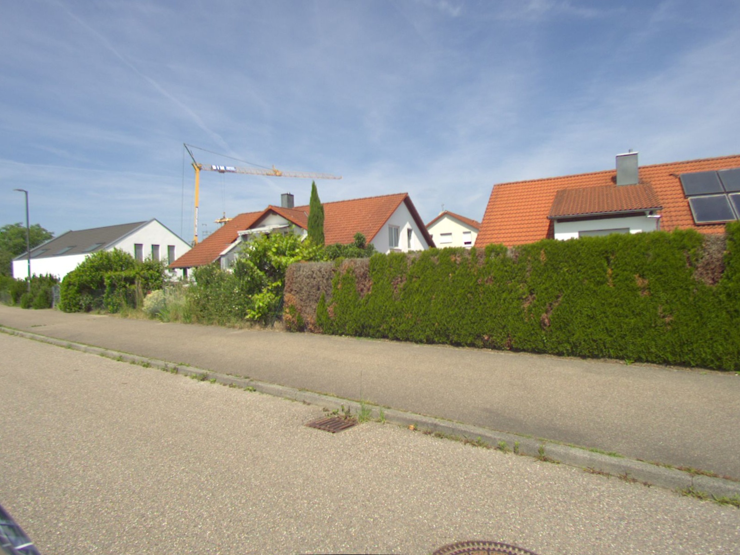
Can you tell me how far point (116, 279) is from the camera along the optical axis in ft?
59.1

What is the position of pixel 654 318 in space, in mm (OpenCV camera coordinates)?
(3855, 540, 6427)

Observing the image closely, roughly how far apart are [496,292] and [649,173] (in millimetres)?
17257

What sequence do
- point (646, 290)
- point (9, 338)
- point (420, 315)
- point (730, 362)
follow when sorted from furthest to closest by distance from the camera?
point (9, 338)
point (420, 315)
point (646, 290)
point (730, 362)

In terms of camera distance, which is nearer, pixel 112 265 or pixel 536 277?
pixel 536 277

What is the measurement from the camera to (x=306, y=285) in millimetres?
10832

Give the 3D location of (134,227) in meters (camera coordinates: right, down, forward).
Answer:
(-19.97, -4.08, 38.36)

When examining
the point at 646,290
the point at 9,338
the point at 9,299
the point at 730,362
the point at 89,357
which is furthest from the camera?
the point at 9,299

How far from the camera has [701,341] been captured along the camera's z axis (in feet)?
20.0

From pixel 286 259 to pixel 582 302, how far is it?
23.7 feet

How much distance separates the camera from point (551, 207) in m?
18.9

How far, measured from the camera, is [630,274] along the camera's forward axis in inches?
261

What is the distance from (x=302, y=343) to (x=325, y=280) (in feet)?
5.42

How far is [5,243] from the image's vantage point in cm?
5387

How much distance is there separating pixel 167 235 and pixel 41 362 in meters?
32.9

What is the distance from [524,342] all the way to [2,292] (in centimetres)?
3359

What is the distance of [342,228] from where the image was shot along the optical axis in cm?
2536

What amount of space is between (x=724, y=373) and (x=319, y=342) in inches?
252

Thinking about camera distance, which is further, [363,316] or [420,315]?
[363,316]

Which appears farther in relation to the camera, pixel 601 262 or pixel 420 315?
pixel 420 315

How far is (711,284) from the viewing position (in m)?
6.04

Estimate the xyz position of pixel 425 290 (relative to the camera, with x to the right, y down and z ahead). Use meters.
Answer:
(1.03, 0.24, 8.67)

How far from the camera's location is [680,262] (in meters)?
6.30
